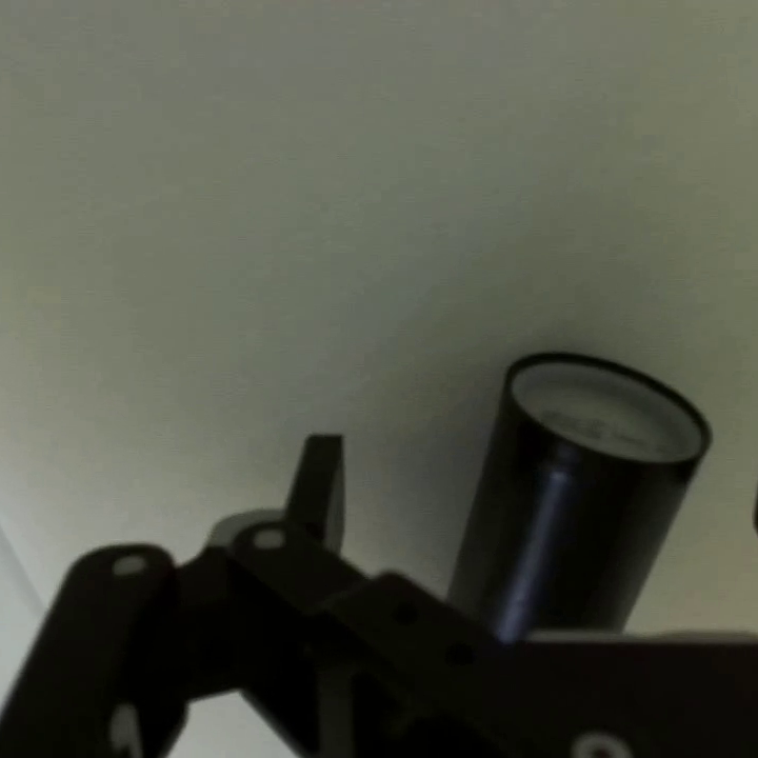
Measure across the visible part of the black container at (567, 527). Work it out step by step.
True span ≈ 3.9 cm
Edges: (479, 479), (668, 530)
Span in the image = √((668 − 479)² + (530 − 479)²) = 196 px
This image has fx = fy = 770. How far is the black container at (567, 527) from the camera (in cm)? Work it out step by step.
Depth = focal length × true span ÷ span in the image = 770 × 3.9 ÷ 196 = 15.3 cm
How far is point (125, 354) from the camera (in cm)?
14.2
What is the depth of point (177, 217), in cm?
13.2
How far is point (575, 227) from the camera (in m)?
0.156
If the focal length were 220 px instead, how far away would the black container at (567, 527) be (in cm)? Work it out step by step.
Depth = focal length × true span ÷ span in the image = 220 × 3.9 ÷ 196 = 4.4 cm
